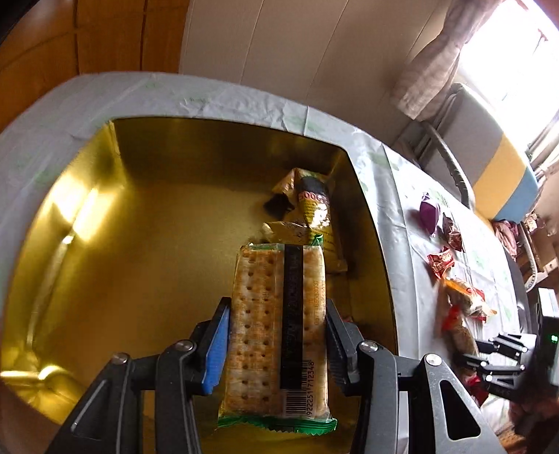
Operator: Which of the yellow snack pack near (316, 215) and the cracker pack near (277, 329) is at the greater distance from the camera?
Robot: The yellow snack pack.
Operator: Is point (264, 324) less than 200 mm from the camera? Reply YES or NO.
Robot: YES.
Operator: Any idea how far the yellow snack pack near (316, 215) is from the cracker pack near (277, 329) in millimetres?
Robot: 117 mm.
Operator: How far is point (232, 85) from where the picture was taken in millimetres?
Robot: 375 mm.
Operator: How far off is point (230, 322) from whoever took this picture in millimetres?
Robot: 97 mm.
Operator: Which is the far one, point (321, 334) or point (200, 253)?
Robot: Point (200, 253).
Operator: Farther one, point (225, 226) or point (317, 306)?
Robot: Point (225, 226).
Operator: I'm wondering how far point (225, 226) is from point (230, 322). Answer in millimetres.
Robot: 114 mm.
